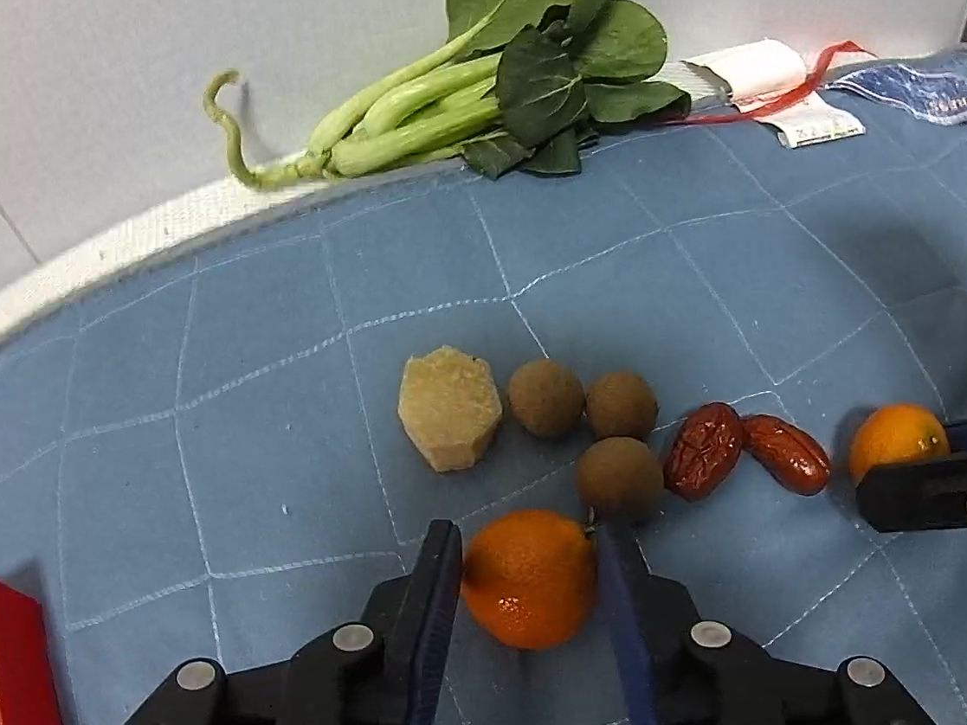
Would swinging the camera left bring the red date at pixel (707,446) closer to the middle of the image? no
Ranking the objects by how close they appear to the image's bottom edge, closest first, does the orange fruit at pixel (530,567) rank above the red date? yes
Does moving the pale peeled fruit at pixel (448,395) rightward, as the camera sees it, eat into the gap between it and the red date? yes
Which of the orange fruit at pixel (530,567) or the red date leaves more empty space between itself and the top of the image? the orange fruit
